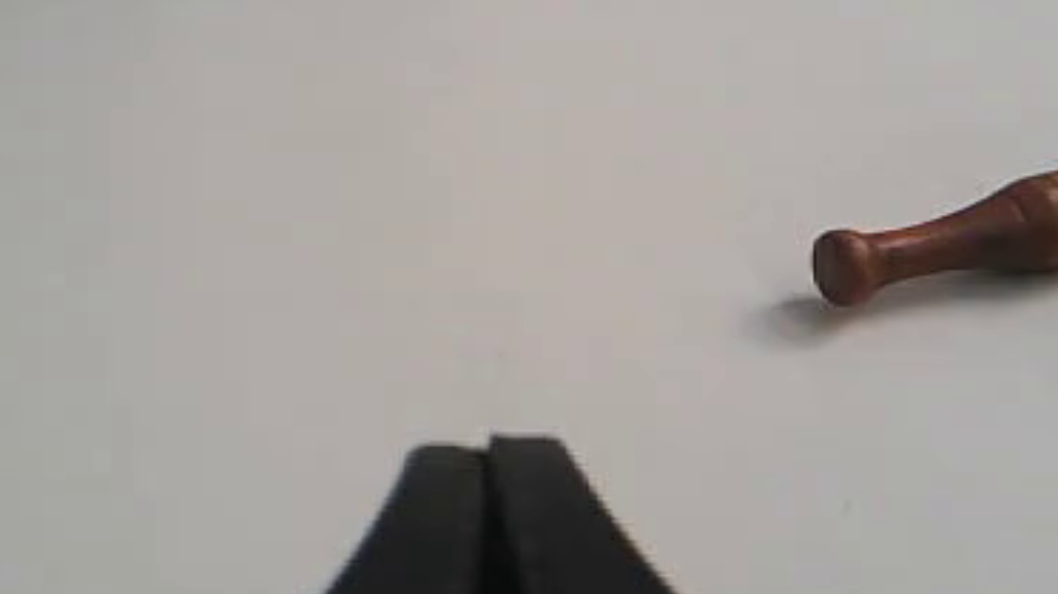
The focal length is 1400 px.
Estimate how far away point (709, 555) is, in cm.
34.4
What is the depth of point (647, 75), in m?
0.53
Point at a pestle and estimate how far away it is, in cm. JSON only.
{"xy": [1030, 223], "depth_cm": 40.7}
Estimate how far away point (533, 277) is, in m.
0.44
